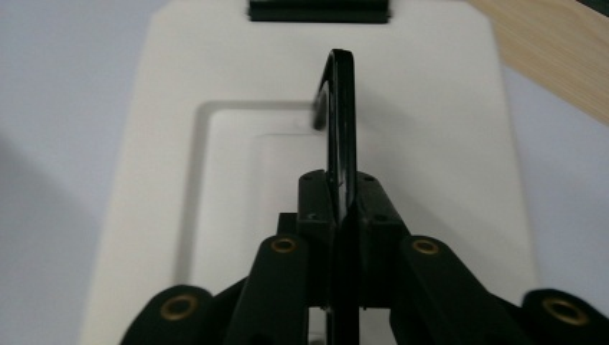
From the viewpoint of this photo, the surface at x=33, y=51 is 18.1 centimeters away.
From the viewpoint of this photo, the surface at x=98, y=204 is 15.8 centimeters away.
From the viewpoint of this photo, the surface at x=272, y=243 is 7.0 centimeters away.
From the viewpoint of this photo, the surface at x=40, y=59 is 18.0 centimeters away.
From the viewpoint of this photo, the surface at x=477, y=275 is 12.9 centimeters away.
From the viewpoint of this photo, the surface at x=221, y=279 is 13.1 centimeters away.
